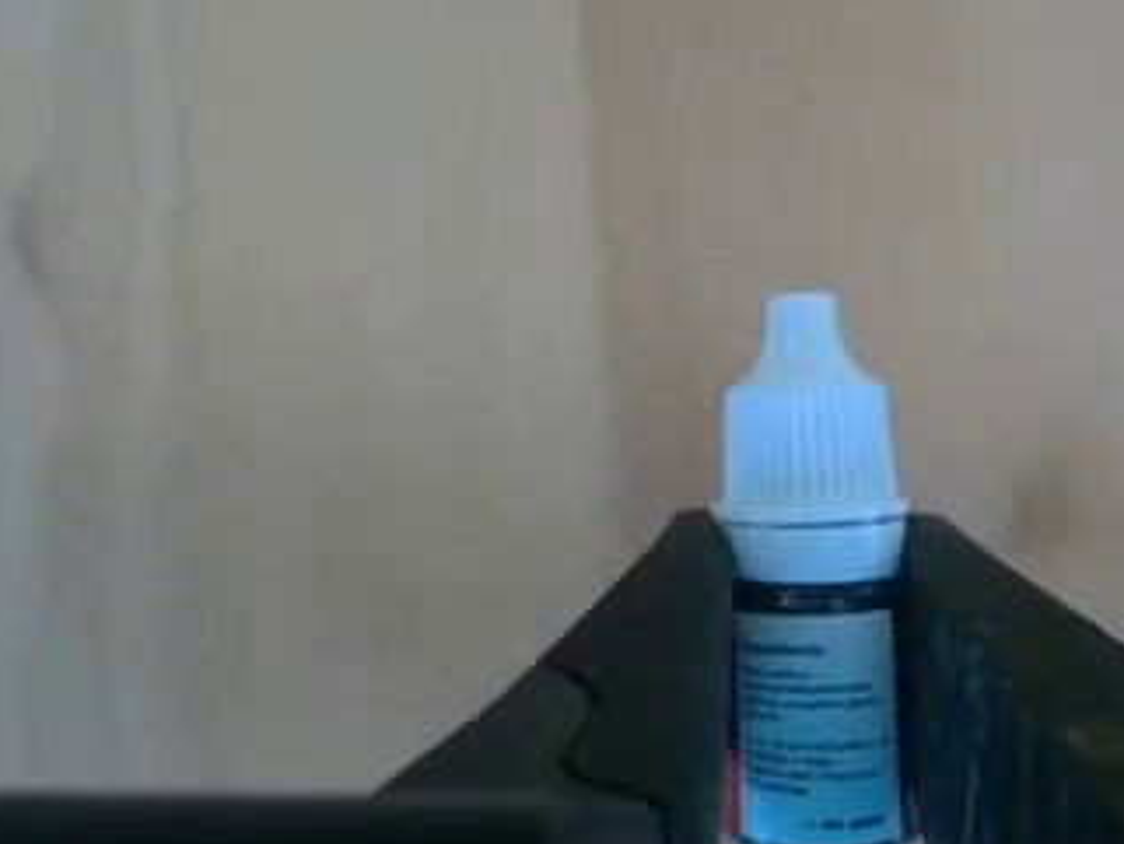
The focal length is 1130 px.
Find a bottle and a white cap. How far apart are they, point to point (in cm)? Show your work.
Bottle: pixel (810, 509), depth: about 9.5 cm
White cap: pixel (810, 404), depth: about 9.7 cm
Offset across the image: about 0.9 cm
Depth offset = 9.7 - 9.5 = 0.2 cm
Distance = sqrt(offset across the image^2 + depth offset^2) = sqrt(0.9^2 + 0.2^2) = 0.9 cm
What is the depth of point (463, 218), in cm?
13.1
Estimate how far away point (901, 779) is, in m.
0.095
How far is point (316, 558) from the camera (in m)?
0.127
